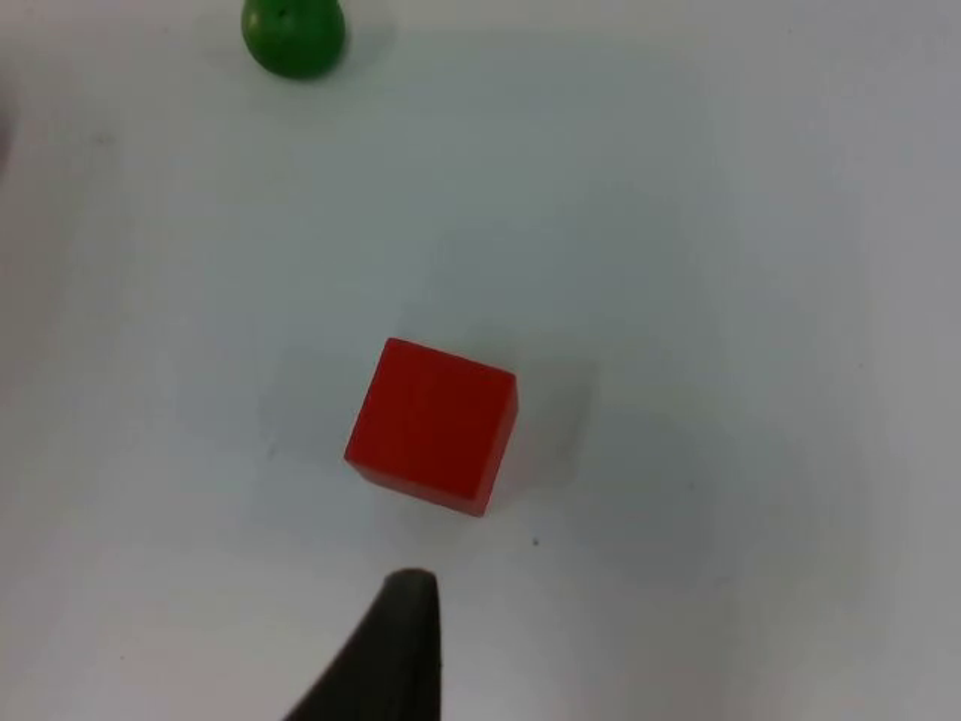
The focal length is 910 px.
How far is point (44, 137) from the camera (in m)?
0.426
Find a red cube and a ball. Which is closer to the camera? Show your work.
Red cube: pixel (431, 422), depth: about 32.4 cm
Ball: pixel (295, 32), depth: about 40.1 cm
Comparison: 32.4 < 40.1
Closer to the camera: red cube
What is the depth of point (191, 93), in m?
0.429
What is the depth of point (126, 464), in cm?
37.7
